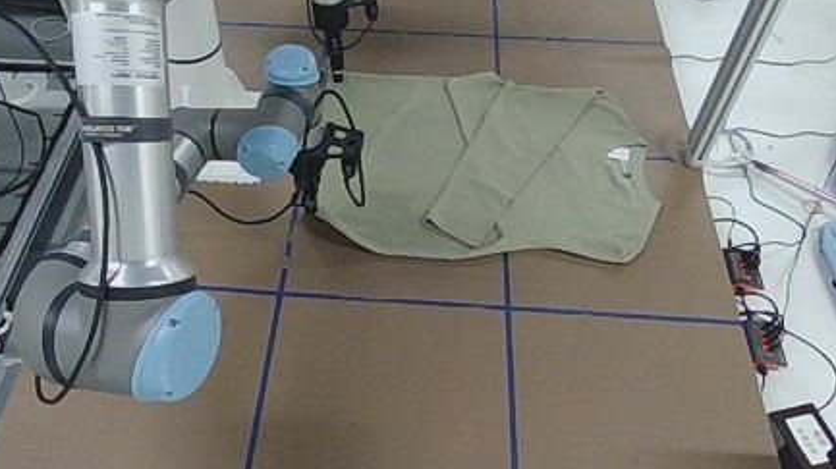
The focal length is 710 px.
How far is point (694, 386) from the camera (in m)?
1.151
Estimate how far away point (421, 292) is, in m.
1.259
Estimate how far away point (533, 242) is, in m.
1.311
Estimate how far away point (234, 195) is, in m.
1.394
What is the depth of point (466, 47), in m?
1.684
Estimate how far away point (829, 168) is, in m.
1.566
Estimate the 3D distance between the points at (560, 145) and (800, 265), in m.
0.533
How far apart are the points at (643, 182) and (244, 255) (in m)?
0.796
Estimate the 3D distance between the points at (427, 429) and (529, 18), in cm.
116.1
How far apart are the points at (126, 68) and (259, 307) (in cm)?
62.6
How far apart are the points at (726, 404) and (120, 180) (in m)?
0.956
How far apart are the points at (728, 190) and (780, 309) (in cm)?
34.2
